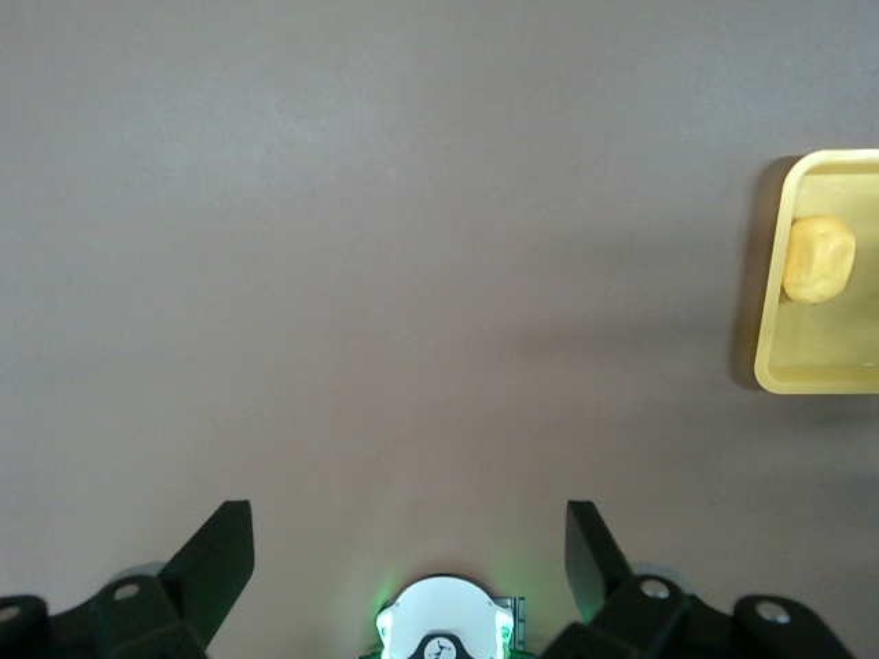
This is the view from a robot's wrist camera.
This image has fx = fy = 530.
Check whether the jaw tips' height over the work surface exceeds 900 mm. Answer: no
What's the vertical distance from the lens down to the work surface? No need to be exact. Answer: approx. 584 mm
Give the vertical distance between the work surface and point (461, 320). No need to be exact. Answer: approx. 0 mm
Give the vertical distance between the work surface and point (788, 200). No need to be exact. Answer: approx. 17 mm
